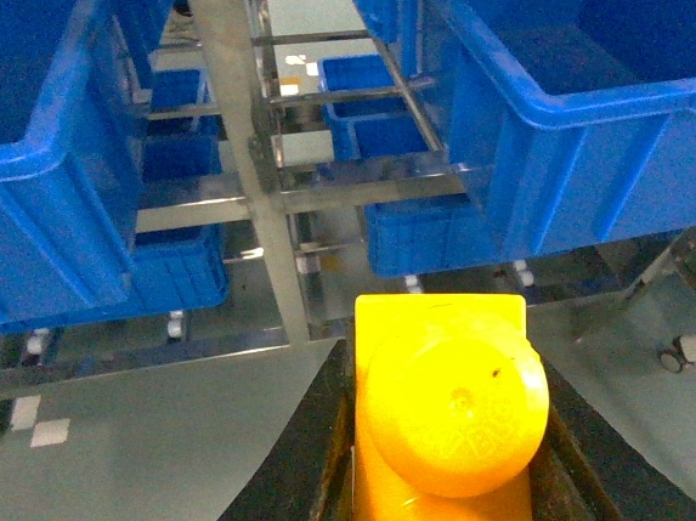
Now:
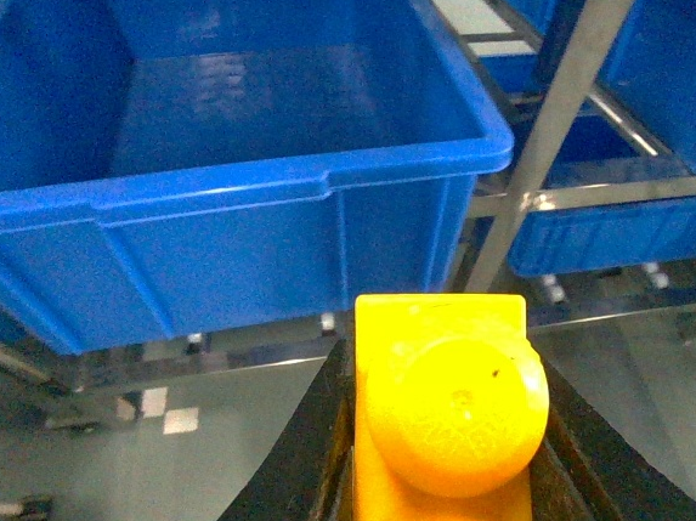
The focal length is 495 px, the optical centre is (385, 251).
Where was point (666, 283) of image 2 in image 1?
[531, 281]
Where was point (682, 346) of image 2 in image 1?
[573, 343]
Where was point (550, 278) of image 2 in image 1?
[412, 279]
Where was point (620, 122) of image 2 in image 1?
[416, 118]
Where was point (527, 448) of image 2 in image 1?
on the gripper
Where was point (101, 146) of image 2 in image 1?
out of view
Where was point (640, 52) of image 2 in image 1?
[412, 46]
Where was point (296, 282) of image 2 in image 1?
out of view
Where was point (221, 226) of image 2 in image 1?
out of view
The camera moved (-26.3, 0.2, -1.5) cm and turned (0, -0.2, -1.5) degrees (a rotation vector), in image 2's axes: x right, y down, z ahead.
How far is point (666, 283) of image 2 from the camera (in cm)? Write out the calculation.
Match in image 1: (531, 281)
Lens distortion: small
Corrected for the turn = (531, 281) rotated by (0, 0.2, 1.5) degrees = (532, 285)
Parallax in x = 532 - 666 = -134 px
Pixels from centre = 532 - 385 = 147 px
Depth = (focal length * move right - pixels from centre * move ahead) / parallax = (495 * (-26.3) - 147 * (-1.5)) / (-134) = (-13018.5 - (-220.5)) / (-134) = -12798 / (-134) = 95.5 cm
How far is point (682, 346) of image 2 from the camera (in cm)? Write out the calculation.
Match in image 1: (573, 343)
Lens distortion: small
Corrected for the turn = (573, 343) rotated by (0, 0.2, 1.5) degrees = (573, 348)
Parallax in x = 573 - 682 = -109 px
Pixels from centre = 573 - 385 = 188 px
Depth = (focal length * move right - pixels from centre * move ahead) / parallax = (495 * (-26.3) - 188 * (-1.5)) / (-109) = (-13018.5 - (-282)) / (-109) = -12736.5 / (-109) = 116.8 cm
